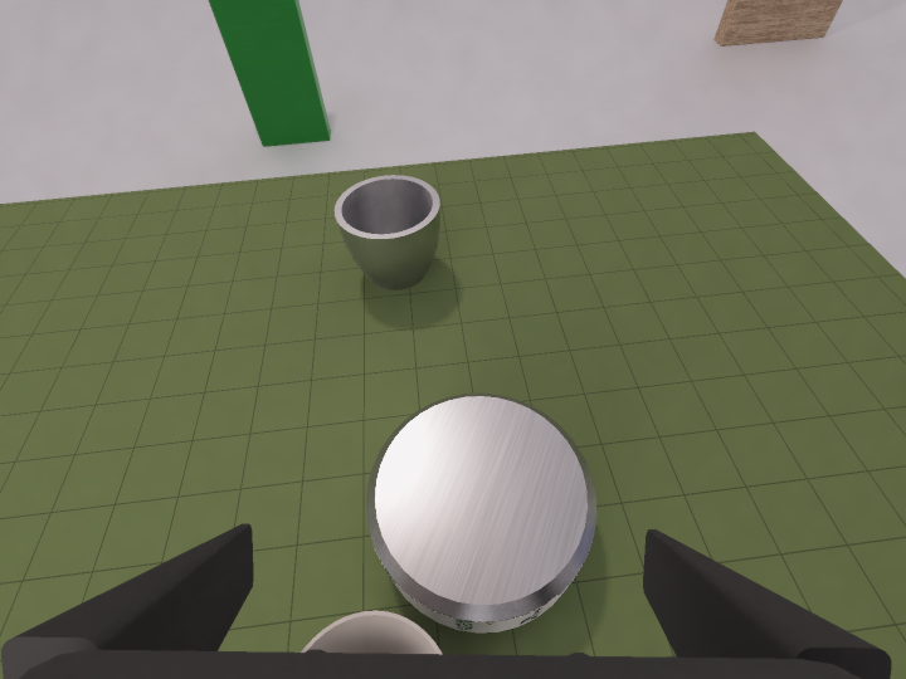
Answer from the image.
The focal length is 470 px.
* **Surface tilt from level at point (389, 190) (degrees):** 88
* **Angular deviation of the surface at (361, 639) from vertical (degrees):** 10
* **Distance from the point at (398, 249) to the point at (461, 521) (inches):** 5.6
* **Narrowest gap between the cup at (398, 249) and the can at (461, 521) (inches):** 3.5
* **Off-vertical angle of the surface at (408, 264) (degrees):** 10
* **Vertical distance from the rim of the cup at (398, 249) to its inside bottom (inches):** 1.7
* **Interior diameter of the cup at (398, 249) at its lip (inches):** 2.0
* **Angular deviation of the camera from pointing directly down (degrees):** 39
